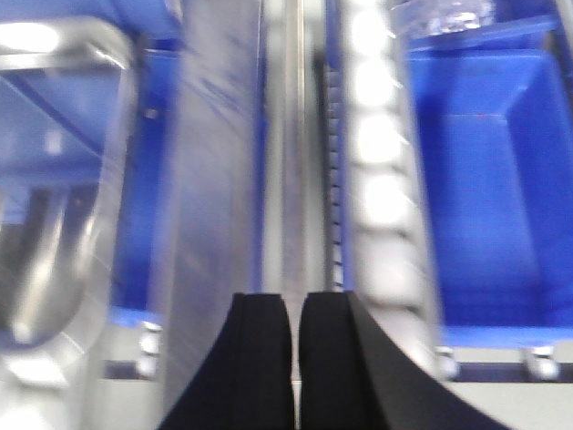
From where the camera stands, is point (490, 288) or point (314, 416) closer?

Point (314, 416)

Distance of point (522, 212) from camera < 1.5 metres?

Yes

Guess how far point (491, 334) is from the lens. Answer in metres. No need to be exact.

0.56 metres

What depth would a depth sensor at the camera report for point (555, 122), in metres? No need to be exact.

0.68 metres

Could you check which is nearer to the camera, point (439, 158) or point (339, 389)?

Point (339, 389)

